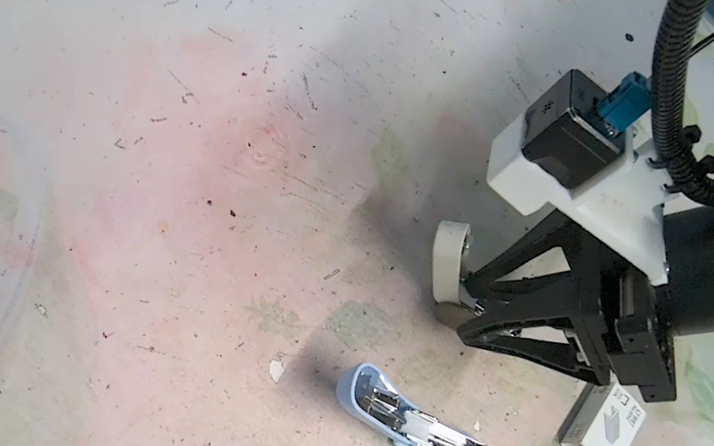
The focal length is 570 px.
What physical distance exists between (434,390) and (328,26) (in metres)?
0.257

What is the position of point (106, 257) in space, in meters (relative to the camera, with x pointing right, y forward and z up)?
(-0.146, 0.313, -0.019)

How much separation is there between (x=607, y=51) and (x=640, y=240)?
32.6cm

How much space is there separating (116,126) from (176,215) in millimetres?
65

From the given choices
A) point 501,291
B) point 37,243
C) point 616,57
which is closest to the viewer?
point 37,243

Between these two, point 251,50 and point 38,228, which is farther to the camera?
point 251,50

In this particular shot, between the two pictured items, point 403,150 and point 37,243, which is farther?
point 403,150

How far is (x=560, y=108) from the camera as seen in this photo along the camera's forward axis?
25.7 cm

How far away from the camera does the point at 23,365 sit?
0.271 metres

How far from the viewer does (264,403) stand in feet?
1.036

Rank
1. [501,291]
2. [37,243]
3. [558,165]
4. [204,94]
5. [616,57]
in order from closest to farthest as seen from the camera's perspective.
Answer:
[558,165], [37,243], [501,291], [204,94], [616,57]

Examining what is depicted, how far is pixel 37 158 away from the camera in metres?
0.321

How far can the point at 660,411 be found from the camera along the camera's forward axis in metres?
0.433

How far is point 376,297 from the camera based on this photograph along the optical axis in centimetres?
37.4

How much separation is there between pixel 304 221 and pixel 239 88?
0.318 feet

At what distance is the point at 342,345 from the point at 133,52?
22.3 cm

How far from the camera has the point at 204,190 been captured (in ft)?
1.167

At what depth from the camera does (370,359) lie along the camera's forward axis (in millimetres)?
355

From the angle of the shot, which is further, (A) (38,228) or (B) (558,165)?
(A) (38,228)

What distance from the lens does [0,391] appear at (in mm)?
262

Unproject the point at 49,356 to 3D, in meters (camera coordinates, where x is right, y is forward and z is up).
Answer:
(-0.166, 0.278, -0.066)

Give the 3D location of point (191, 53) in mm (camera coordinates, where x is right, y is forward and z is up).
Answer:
(-114, 393, 102)

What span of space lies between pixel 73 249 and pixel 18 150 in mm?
65
